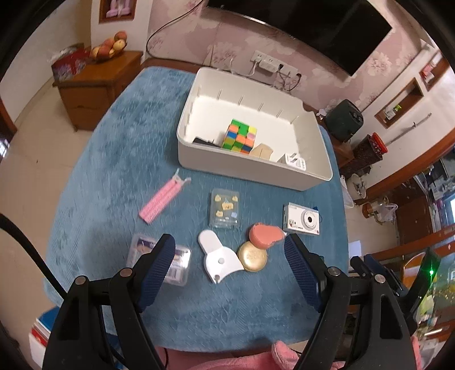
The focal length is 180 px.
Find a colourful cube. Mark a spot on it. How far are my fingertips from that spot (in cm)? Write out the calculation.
Where the fingertips would meet: pixel (227, 236), depth ≈ 13.1 cm
Colourful cube: pixel (241, 136), depth ≈ 31.5 cm
Forward = object depth - fingertip depth = 31.5 - 13.1 = 18.4 cm
Right of the fingertips ≈ 2.4 cm
Down from the fingertips ≈ -13.5 cm
Distance = √(forward² + right² + down²) = √(18.4² + 2.4² + (-13.5)²) = 22.9 cm
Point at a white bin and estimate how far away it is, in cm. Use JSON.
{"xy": [220, 96], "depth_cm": 40.8}
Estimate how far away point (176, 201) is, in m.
0.285
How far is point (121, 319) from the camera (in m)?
0.044
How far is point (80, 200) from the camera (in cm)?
22.4
